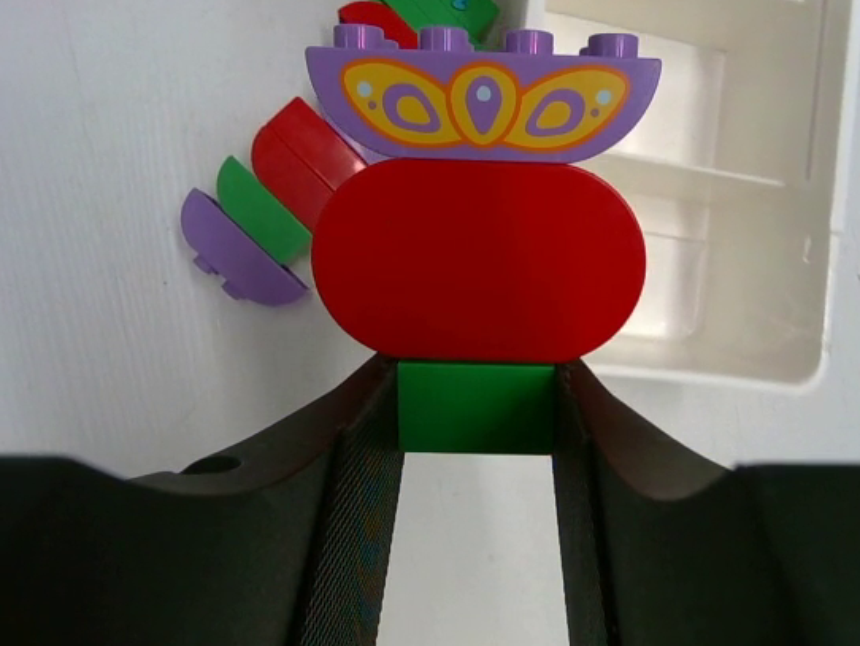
Q: whats closer to the camera the purple studded brick at 229,254 or the green square brick at 472,408
A: The green square brick
Q: Estimate the real-world distance between the green square brick at 472,408 and the purple studded brick at 229,254. Roughly is fine. Write numbers in words.
A: Seven inches
Q: What's the end-to-end length of the purple studded brick at 229,254? Roughly is fine. Write numbers in words.
A: Two inches
